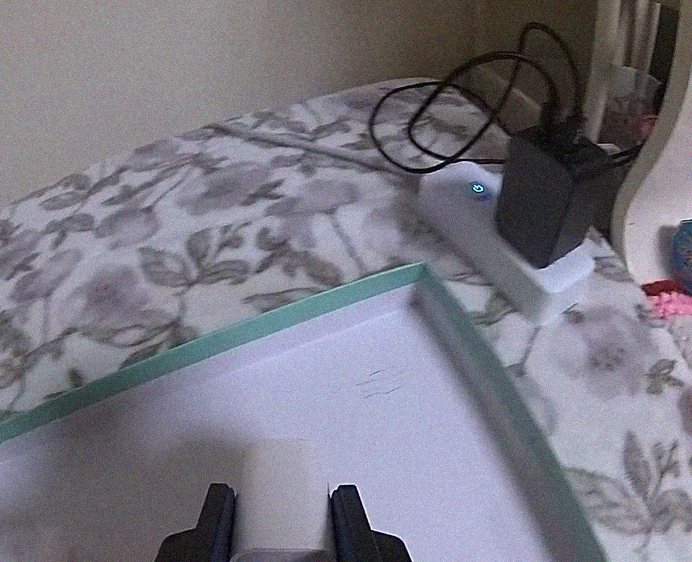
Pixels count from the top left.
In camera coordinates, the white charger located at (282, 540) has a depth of 9.1 cm.
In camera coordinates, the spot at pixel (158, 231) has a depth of 31.3 cm.
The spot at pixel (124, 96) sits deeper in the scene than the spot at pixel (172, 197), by 6.0 cm.
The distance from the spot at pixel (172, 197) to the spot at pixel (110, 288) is 10.0 cm.
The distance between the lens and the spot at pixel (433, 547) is 16.2 cm.
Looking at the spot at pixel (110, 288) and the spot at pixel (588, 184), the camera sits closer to the spot at pixel (588, 184).
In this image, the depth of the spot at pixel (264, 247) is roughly 29.0 cm.
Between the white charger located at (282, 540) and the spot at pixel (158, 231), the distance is 27.3 cm.
